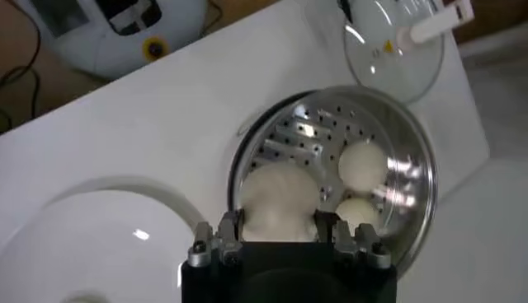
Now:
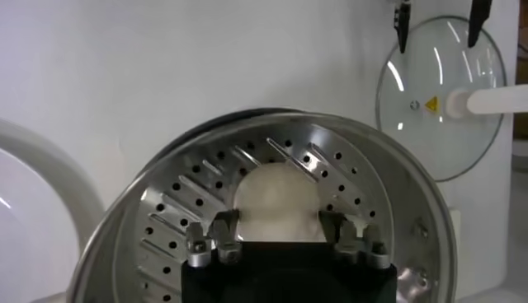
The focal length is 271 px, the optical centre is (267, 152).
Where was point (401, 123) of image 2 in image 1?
[372, 67]
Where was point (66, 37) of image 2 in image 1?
[130, 104]
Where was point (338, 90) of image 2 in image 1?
[318, 65]
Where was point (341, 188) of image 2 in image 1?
[348, 127]
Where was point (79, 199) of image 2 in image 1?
[179, 207]
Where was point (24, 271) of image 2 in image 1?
[165, 266]
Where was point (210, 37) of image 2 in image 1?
[219, 64]
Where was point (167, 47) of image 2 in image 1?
[194, 83]
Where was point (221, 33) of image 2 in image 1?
[225, 59]
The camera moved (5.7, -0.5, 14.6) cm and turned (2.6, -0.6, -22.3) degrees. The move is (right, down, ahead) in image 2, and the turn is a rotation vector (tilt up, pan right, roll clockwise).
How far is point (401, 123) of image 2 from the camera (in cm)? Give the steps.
In image 1: (372, 67)
Lens distortion: small
Corrected for the turn = (372, 67) rotated by (-2.6, 0.6, 22.3) degrees = (396, 126)
Parallax in x = 396 - 401 = -5 px, too small to triangulate
Depth by eye: about 46.7 cm
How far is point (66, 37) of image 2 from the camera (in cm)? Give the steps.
In image 1: (130, 104)
Lens distortion: small
Corrected for the turn = (130, 104) rotated by (-2.6, 0.6, 22.3) degrees = (161, 70)
Parallax in x = 161 - 66 = 95 px
Pixels from centre = 161 - 267 = -106 px
Depth = (focal length * move right - pixels from centre * move ahead) / parallax = (271 * 5.7 - (-106) * 14.6) / 95 = (1544.7 - (-1547.6)) / 95 = 3092.3 / 95 = 32.6 cm
